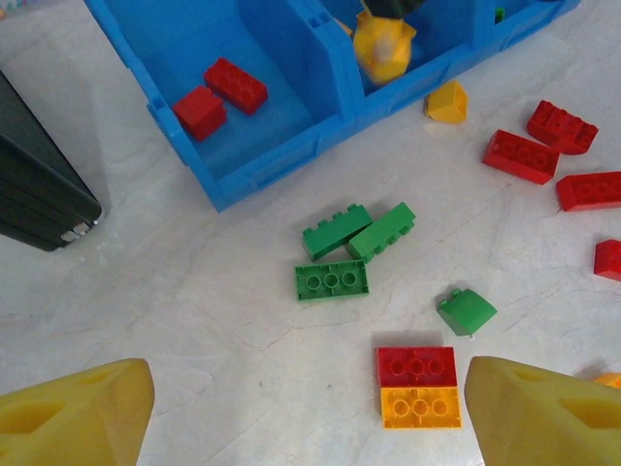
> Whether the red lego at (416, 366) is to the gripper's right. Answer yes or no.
yes
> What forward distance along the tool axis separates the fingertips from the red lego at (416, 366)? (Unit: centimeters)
17.0cm
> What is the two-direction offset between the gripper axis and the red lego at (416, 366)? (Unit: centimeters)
right 9.4cm / down 16.8cm
